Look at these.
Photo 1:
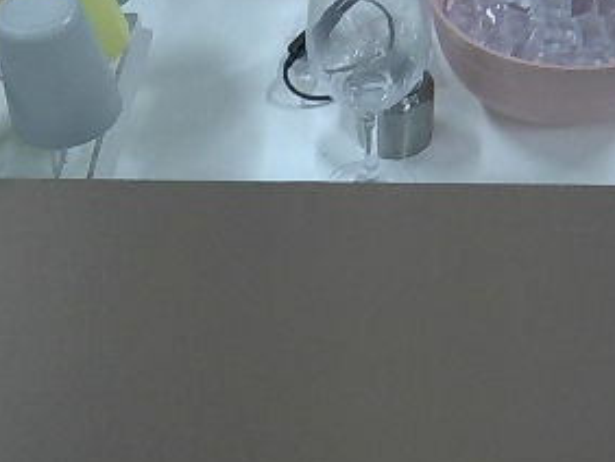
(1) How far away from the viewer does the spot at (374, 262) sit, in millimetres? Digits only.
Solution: 561
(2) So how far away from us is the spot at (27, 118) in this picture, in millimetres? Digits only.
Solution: 658
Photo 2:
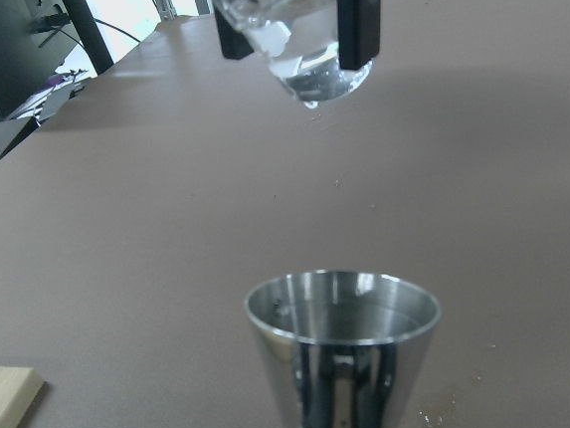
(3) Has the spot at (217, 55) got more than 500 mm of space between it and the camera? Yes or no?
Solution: yes
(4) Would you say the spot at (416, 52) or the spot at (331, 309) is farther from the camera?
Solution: spot at (416, 52)
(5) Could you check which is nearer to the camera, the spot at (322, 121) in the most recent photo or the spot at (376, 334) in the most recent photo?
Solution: spot at (376, 334) in the most recent photo
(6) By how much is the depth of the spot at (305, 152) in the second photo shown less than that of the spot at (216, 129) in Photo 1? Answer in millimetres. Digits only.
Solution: 256
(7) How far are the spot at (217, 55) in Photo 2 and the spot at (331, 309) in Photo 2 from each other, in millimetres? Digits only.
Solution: 837
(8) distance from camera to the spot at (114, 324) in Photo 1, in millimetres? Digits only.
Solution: 547
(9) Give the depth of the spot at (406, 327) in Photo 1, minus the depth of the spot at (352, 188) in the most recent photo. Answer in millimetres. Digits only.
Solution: 72
